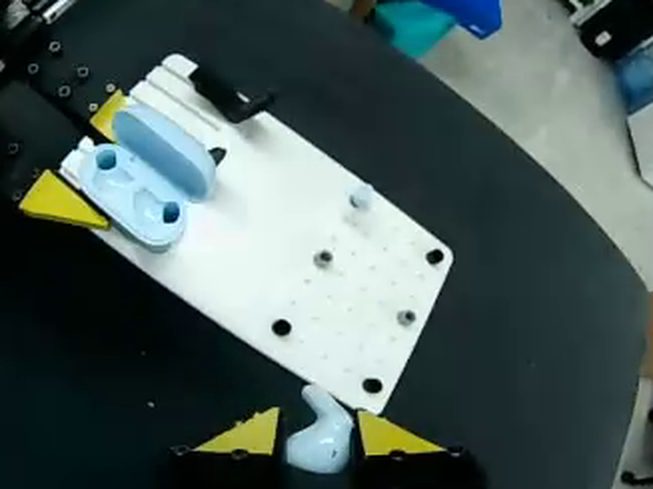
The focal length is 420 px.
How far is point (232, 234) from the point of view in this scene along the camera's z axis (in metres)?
0.295

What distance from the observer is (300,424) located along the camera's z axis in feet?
0.925

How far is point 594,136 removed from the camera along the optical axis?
76.09 inches

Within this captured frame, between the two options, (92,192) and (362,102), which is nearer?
(92,192)

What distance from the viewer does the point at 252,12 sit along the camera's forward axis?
368 millimetres

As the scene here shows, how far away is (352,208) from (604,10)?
303.9 centimetres

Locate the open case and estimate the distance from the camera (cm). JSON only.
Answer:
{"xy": [148, 176], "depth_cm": 14.9}

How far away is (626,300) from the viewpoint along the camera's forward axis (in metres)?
0.470

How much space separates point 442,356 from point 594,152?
212.5 centimetres

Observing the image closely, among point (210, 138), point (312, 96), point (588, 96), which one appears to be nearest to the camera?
point (210, 138)

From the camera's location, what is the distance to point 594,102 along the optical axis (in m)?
2.064

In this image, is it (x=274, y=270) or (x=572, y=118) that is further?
(x=572, y=118)

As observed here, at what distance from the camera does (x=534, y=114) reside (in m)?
1.744

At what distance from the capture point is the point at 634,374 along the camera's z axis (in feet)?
1.454

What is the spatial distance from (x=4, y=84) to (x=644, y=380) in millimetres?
2399

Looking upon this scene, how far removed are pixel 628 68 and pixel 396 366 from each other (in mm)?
3121

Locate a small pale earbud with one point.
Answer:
(316, 452)

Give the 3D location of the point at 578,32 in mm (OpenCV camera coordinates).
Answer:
(1776, -1503, 2316)

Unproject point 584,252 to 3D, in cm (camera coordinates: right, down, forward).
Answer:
(31.8, 0.8, 45.2)

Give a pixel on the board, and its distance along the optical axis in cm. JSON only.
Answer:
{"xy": [312, 254], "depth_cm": 31.2}
